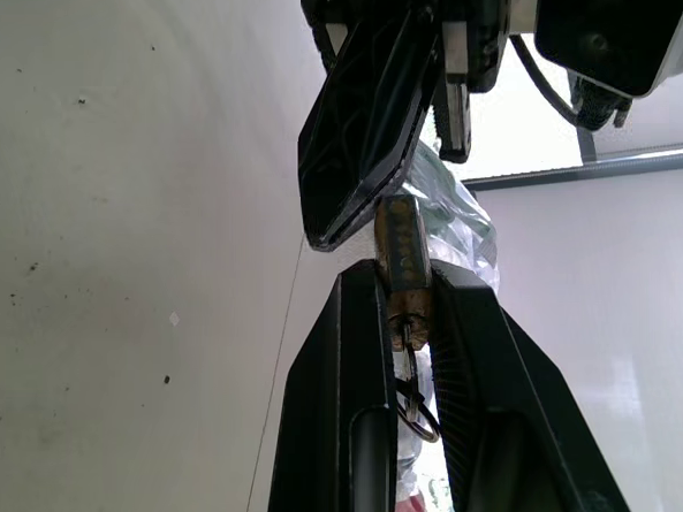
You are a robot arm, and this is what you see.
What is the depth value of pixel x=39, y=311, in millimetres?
144
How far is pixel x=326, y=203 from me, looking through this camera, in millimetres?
101
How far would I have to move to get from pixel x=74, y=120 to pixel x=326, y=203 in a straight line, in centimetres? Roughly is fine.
12
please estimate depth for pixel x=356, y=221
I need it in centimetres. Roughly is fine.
11
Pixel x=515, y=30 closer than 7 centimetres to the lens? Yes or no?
no
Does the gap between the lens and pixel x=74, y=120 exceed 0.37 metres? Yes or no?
no
